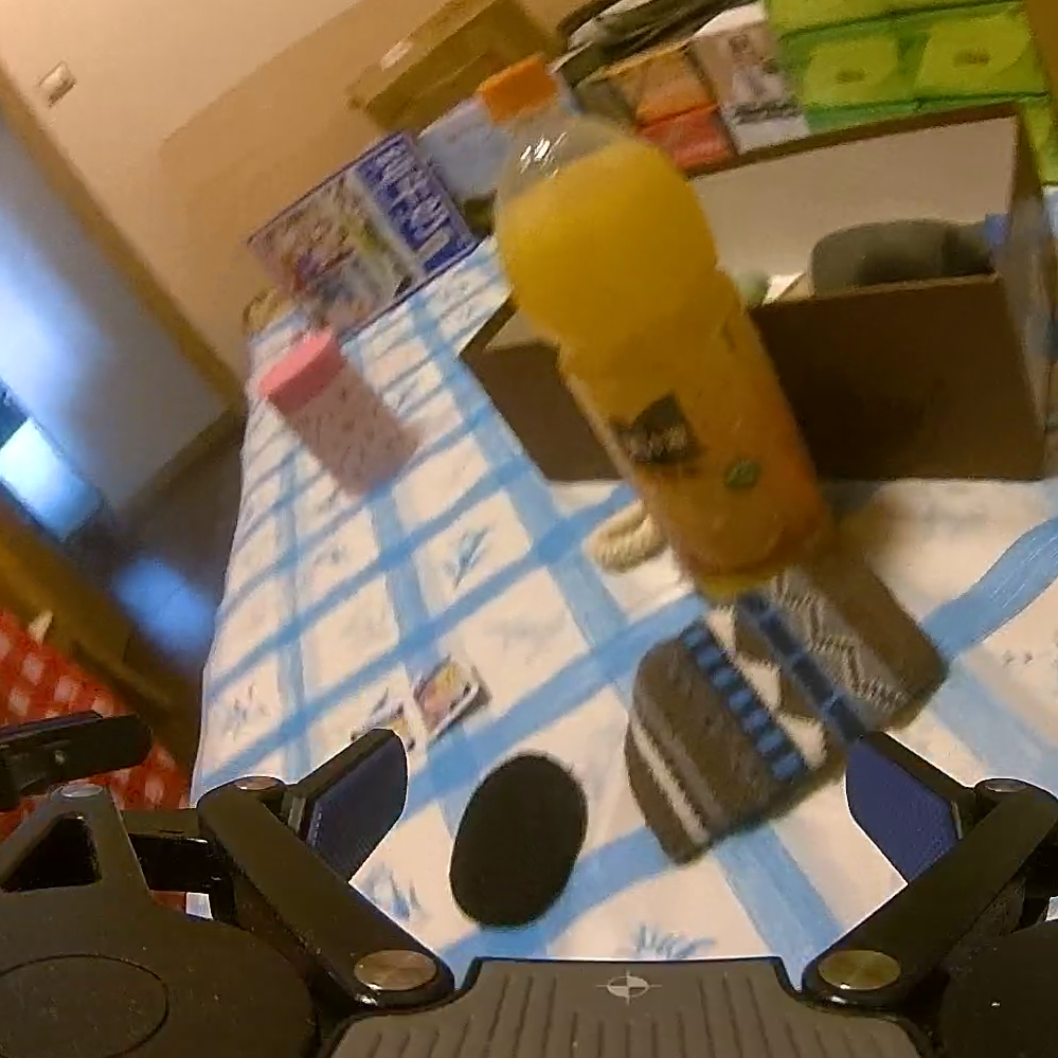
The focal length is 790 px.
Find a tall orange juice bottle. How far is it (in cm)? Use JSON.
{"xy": [607, 252], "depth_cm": 28.8}
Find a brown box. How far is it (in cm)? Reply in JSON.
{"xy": [483, 28], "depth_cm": 143.9}
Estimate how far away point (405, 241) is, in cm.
109.2
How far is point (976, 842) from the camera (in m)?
0.076
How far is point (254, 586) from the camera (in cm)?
68.8
